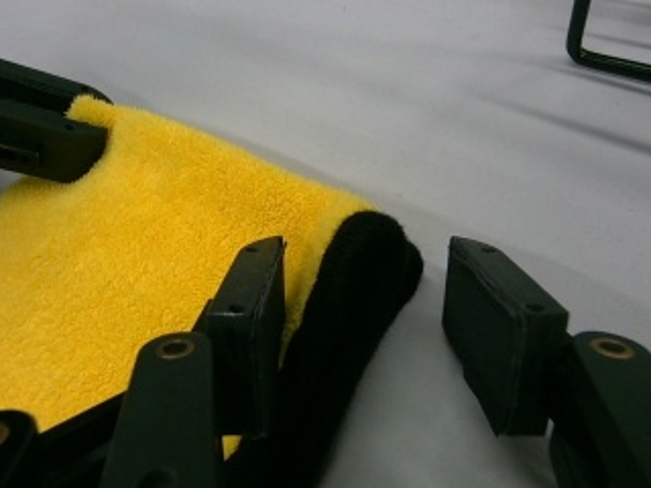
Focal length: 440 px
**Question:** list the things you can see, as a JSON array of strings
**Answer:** ["yellow cloth with black edge", "black gripper jaws in the foreground", "black gripper-like part at upper left", "black bar or frame at upper right", "pale surface"]

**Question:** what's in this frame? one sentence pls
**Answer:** A fluffy yellow cloth with a black edge lies on a pale surface, with black gripper jaws in the foreground and another black gripper-like part at the upper left.

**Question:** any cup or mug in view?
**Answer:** No, none in view.

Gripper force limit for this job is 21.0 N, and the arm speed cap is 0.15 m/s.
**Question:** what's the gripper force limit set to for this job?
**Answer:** The gripper force limit is 21.0 N.

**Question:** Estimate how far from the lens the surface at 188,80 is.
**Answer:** 188 mm

